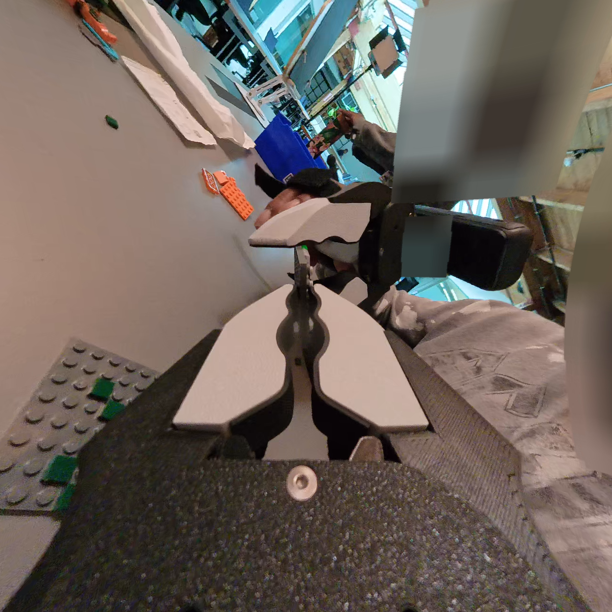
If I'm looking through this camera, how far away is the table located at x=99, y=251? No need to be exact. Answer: 16 cm.
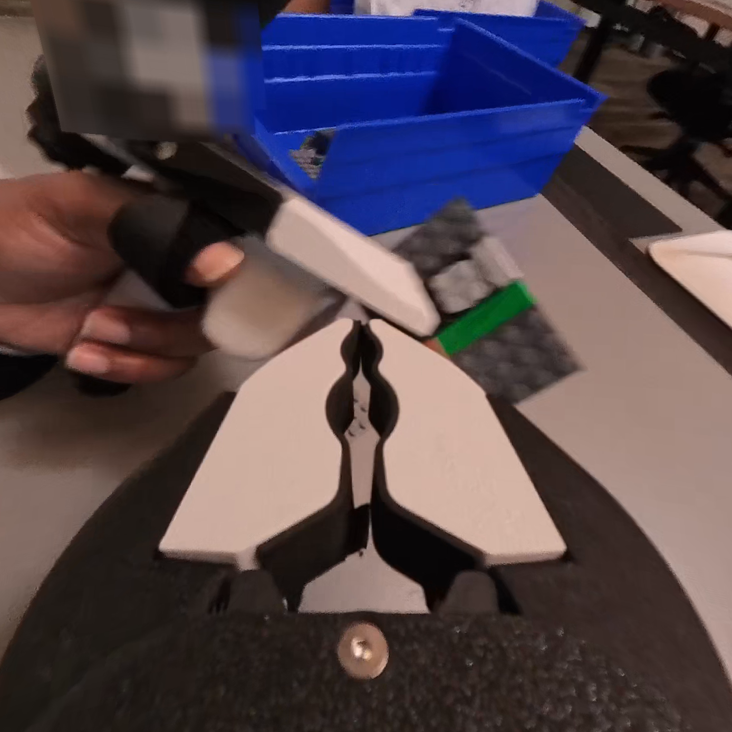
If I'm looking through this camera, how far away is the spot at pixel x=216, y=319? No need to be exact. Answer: 14 cm.
